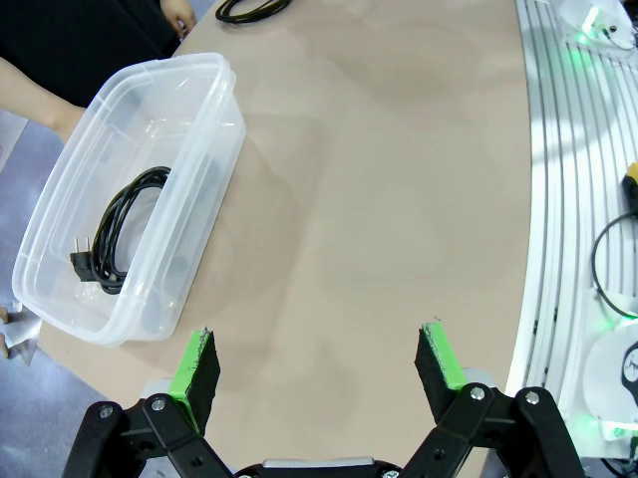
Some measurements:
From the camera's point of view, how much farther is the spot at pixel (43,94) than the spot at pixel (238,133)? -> approximately 3.6 inches
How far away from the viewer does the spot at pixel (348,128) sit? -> approximately 16.7 inches
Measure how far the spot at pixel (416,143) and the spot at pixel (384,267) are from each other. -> approximately 6.1 inches
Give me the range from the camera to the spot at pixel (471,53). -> approximately 17.2 inches
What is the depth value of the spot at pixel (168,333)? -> approximately 14.3 inches
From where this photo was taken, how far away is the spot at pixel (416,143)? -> approximately 15.7 inches
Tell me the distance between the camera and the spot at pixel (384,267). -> approximately 14.0 inches
